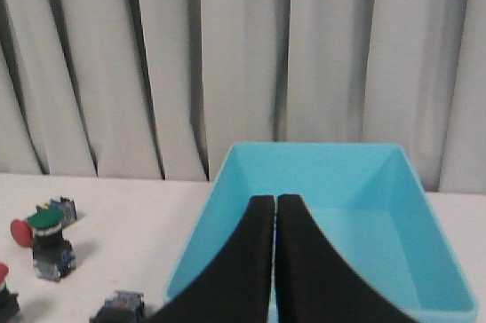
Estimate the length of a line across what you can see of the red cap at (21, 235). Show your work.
True size ≈ 3.4 cm
Opposite edges: (21, 220), (21, 246)
Size in the image = 246 - 220 = 26 px
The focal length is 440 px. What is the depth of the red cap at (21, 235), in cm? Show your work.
Depth = focal length × true size / size in the image = 440 × 3.4 / 26 = 57.5 cm
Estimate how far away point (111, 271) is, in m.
0.524
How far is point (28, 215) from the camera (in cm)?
64.3
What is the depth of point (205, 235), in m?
0.460
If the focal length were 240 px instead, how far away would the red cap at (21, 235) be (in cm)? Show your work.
Depth = focal length × true size / size in the image = 240 × 3.4 / 26 = 31.4 cm
